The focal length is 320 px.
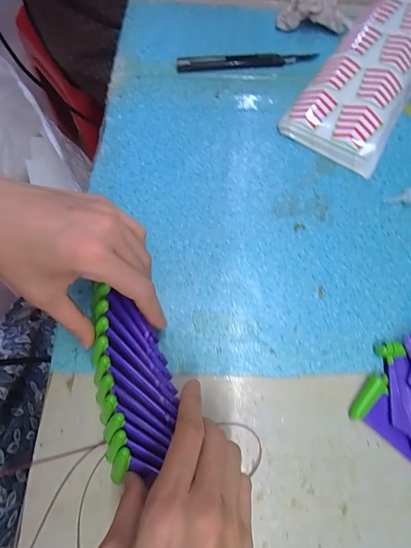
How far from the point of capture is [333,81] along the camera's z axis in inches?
13.26

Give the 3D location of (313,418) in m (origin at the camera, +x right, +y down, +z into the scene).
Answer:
(0.088, 0.116, 0.260)

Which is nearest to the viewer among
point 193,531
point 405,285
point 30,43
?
point 193,531

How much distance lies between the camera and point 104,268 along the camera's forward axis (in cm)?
20.3

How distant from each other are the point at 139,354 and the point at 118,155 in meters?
0.210

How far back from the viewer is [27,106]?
53.8cm

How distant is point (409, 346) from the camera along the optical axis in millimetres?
263

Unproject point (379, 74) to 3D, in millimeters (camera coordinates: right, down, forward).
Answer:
(184, -210, 328)

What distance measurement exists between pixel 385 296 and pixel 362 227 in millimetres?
70

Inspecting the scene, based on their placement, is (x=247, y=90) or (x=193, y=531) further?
(x=247, y=90)

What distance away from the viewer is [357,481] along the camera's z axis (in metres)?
0.247

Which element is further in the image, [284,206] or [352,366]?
[284,206]

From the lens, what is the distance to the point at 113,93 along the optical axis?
360mm

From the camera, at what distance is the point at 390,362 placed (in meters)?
0.264

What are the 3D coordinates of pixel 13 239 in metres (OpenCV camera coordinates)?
(-0.114, -0.021, 0.196)

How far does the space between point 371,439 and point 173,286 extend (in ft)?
0.675

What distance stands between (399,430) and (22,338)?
1.219ft

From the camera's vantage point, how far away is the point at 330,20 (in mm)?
367

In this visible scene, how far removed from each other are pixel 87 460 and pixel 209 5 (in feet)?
1.671

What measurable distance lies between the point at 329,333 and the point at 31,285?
0.770ft

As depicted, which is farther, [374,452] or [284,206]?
[284,206]

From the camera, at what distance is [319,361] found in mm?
273

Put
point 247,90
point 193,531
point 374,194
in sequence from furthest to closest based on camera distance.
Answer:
point 247,90
point 374,194
point 193,531
